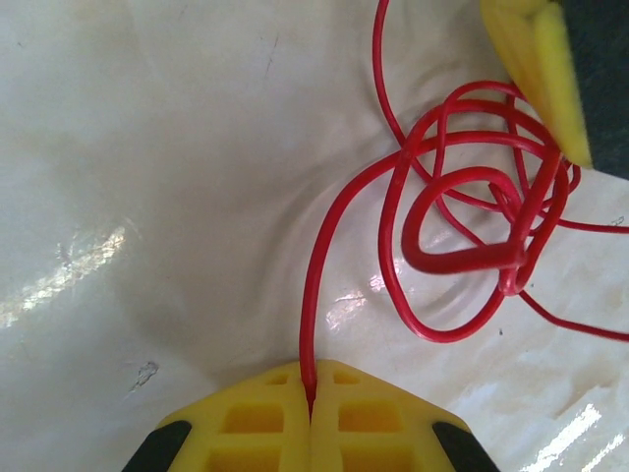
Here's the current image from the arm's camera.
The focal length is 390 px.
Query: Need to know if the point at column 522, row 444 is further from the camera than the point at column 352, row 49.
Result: yes
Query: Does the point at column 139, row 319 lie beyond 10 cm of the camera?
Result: no
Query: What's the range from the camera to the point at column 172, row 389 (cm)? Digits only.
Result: 8.5
